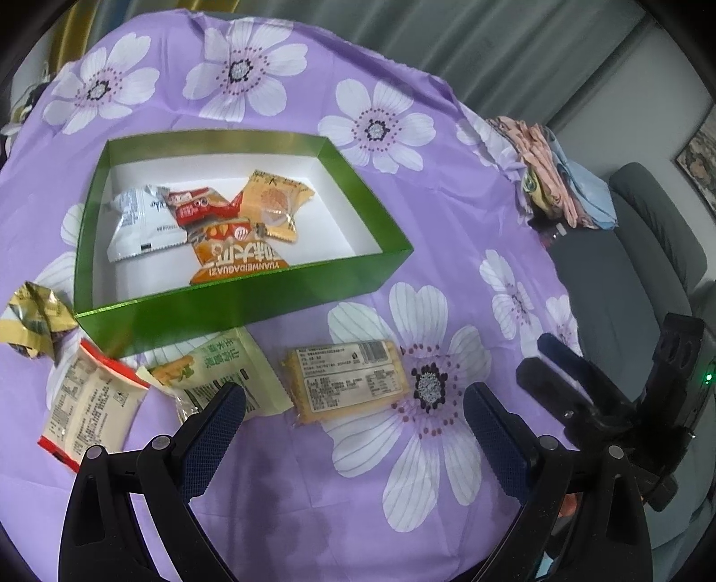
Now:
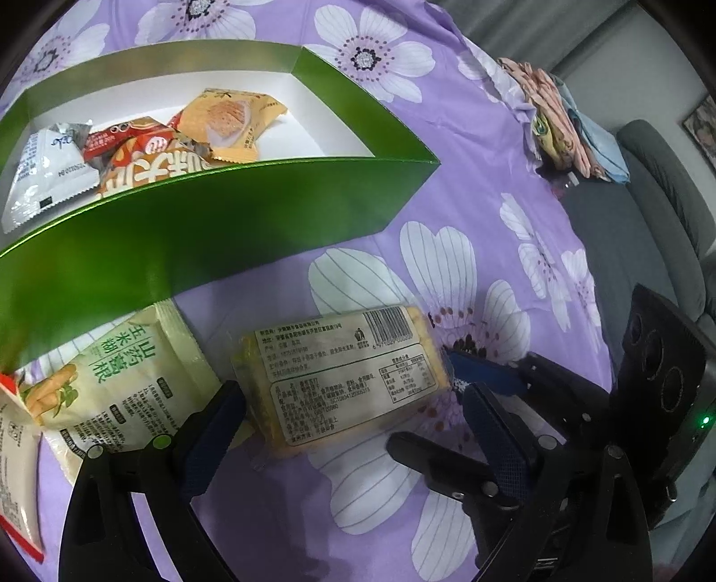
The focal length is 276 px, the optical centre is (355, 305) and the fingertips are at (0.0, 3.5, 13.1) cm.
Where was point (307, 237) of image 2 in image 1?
[328, 295]
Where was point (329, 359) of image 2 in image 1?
[336, 368]
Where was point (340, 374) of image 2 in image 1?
[342, 376]
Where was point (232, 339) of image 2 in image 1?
[283, 352]
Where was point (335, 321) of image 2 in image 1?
[341, 347]
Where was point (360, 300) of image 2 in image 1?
[358, 335]
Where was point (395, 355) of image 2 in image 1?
[376, 369]
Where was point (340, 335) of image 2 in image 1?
[343, 355]
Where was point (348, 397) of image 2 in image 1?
[346, 389]
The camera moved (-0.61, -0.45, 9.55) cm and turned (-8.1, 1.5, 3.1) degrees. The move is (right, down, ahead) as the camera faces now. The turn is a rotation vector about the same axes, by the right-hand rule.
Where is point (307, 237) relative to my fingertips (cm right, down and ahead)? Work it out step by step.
In image 1: (328, 295)
Lens distortion: too large to triangulate
Depth ≈ 14.2 cm
Right of the camera ≈ -2.6 cm
Down from the camera ≈ -3.6 cm
Offset = (right, down, depth) − fingertips = (-2.6, -3.6, 14.2) − (0.0, 3.5, 13.1) = (-2.6, -7.1, 1.1) cm
Between the fingers? no
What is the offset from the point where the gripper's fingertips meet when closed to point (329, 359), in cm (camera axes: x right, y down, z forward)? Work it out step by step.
In image 1: (336, 368)
Lens distortion: small
With the camera's turn undone = (336, 368) rotated by (8.1, -1.5, -3.1) degrees = (332, 329)
Shift in y = 329 − 359 = -30 px
Pixels from centre = 329 − 305 = 24 px
Depth = (focal length × move down − pixels from centre × move ahead) ÷ shift = (276 × (-0.45) − 24 × 9.55) ÷ (-30) = (-124.2 − 229.2) ÷ (-30) = -353.4 ÷ (-30) = 11.8 cm
Right of the camera = (x − centre x) × depth ÷ focal length = (329 − 355) × 11.8 ÷ 276 = -1.1 cm
Down from the camera = (y − centre y) × depth ÷ focal length = (359 − 305) × 11.8 ÷ 276 = 2.3 cm
Offset = (right, down, depth) − fingertips = (-1.1, 2.3, 11.8) − (0.0, 3.5, 13.1) = (-1.1, -1.2, -1.3) cm
Between the fingers? maybe
